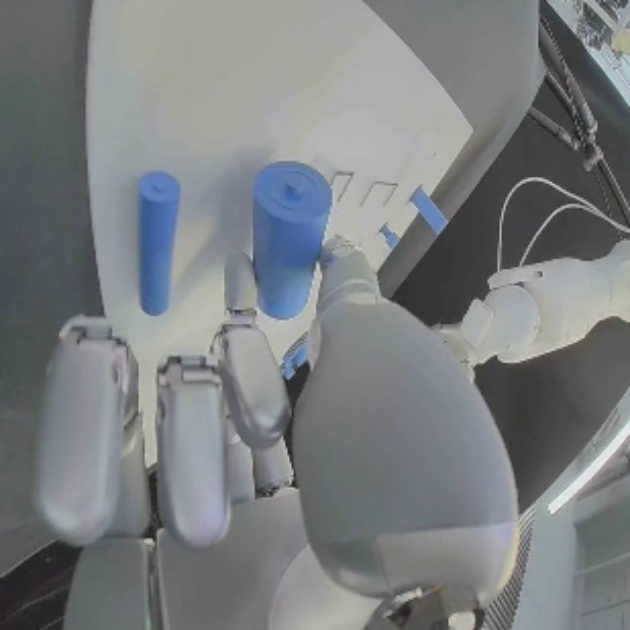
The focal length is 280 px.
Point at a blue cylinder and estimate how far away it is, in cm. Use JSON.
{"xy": [155, 190], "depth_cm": 7.6}
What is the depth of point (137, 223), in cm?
9.0
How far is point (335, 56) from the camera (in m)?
0.094
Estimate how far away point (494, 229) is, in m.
0.601
